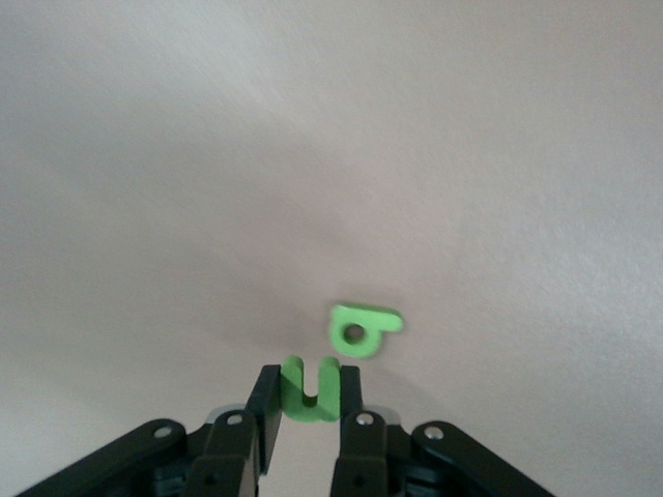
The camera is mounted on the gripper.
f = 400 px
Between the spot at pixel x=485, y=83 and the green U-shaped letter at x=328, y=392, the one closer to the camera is the green U-shaped letter at x=328, y=392.
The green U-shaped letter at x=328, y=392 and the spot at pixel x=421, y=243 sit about 81 mm from each other.
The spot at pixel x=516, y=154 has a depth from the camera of 177 mm.
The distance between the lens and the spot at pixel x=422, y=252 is 188 mm.
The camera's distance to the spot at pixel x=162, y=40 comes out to 195 mm.
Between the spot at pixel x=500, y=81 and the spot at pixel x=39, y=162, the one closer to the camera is the spot at pixel x=500, y=81.
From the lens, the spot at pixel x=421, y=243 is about 187 mm away.
